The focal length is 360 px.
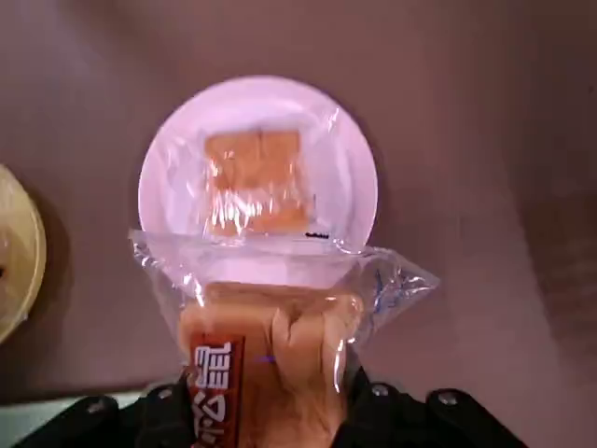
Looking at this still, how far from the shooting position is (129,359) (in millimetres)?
285

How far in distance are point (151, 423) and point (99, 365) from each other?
0.795 ft

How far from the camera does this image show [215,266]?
203 millimetres

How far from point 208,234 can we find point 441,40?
0.258 metres

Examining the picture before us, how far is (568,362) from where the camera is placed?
0.270 m

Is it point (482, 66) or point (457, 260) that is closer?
point (457, 260)

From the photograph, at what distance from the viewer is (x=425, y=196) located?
0.293 meters

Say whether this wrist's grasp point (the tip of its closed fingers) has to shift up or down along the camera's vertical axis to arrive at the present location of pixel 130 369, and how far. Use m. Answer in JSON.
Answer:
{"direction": "down", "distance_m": 0.059}

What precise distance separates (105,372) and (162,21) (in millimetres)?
306

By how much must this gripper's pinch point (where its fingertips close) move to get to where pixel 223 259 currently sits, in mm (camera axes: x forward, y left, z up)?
(56, 36, 35)

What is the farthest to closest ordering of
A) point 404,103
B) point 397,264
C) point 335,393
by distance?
point 404,103 → point 397,264 → point 335,393

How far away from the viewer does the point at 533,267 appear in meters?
0.281

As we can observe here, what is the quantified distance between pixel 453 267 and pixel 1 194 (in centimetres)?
37.0

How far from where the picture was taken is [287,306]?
0.437ft

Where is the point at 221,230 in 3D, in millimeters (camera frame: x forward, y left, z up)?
(287, 62, -3)

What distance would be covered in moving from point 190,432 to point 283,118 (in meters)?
0.244

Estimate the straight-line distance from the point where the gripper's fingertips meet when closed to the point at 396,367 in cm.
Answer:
15.6

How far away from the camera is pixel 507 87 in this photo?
11.87 inches

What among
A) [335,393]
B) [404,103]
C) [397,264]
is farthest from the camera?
[404,103]

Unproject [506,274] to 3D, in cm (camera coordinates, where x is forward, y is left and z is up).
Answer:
(28.1, -16.2, -3.9)

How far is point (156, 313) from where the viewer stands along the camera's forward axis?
28.9 cm

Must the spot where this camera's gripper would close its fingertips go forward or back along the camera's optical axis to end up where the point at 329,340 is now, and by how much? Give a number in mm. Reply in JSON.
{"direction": "back", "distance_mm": 27}

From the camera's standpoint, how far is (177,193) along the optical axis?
0.974ft

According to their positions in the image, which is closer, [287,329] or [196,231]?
[287,329]

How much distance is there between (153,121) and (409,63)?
0.744 feet

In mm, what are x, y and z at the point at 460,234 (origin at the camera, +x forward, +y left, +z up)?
(287, -128, -7)

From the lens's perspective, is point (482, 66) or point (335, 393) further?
point (482, 66)
